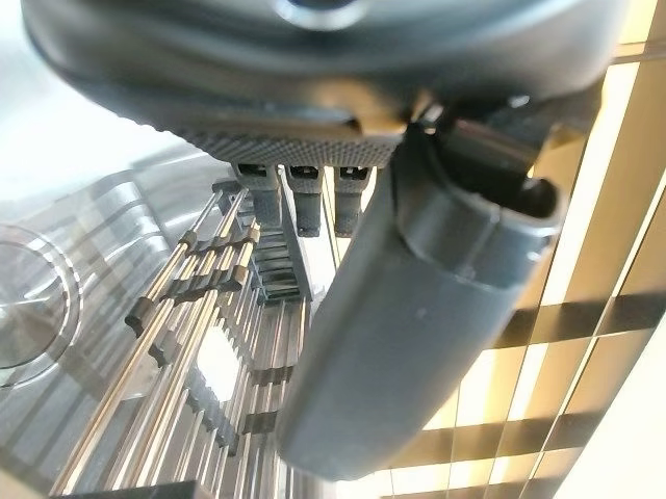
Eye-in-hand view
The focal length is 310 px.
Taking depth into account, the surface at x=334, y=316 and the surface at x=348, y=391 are 0.7 inches apart.
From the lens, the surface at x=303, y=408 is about 3.0 inches away.
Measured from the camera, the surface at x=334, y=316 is 2.6 inches away.
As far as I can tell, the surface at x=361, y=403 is 2.7 inches from the camera.
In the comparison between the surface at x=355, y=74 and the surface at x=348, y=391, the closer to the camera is the surface at x=355, y=74.
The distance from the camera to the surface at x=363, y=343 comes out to 2.4 inches.
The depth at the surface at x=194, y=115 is 2.3 inches.
